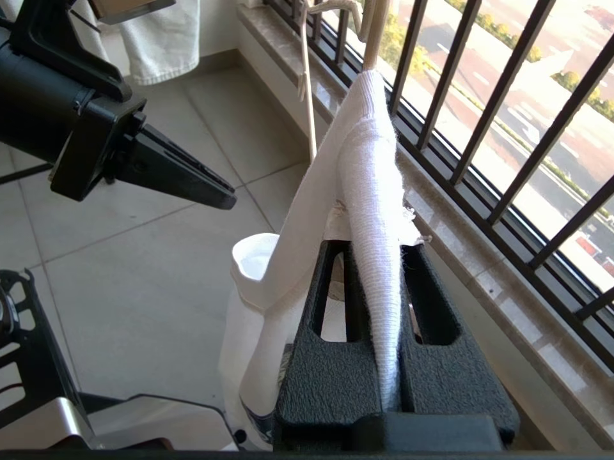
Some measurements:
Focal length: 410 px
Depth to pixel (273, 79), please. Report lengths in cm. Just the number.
149.4
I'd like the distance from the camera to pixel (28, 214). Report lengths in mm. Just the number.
1269
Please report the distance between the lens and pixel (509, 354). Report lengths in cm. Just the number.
87.7
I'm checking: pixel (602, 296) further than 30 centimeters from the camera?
yes
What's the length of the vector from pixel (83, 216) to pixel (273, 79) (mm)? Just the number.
771
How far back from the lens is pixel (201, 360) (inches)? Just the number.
40.8
